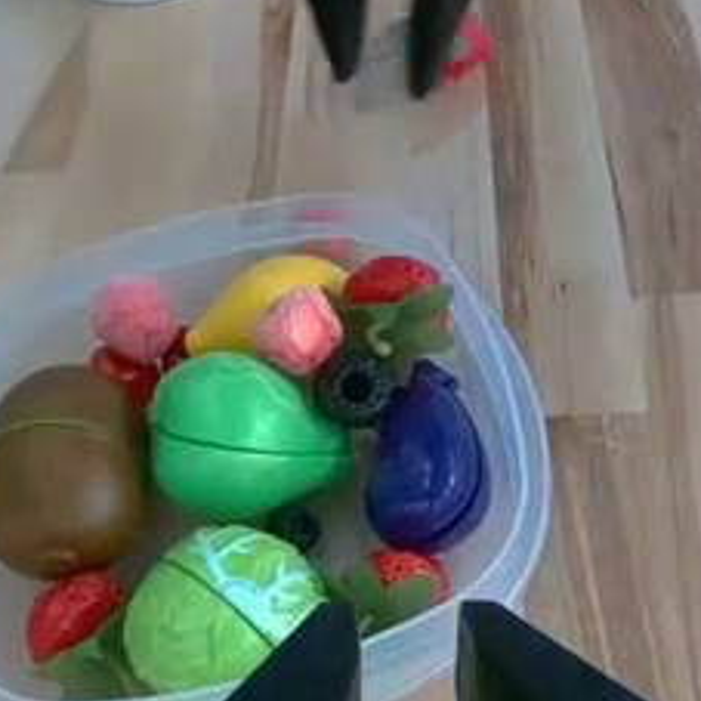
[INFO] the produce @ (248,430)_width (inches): 2.3
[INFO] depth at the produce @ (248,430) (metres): 0.281
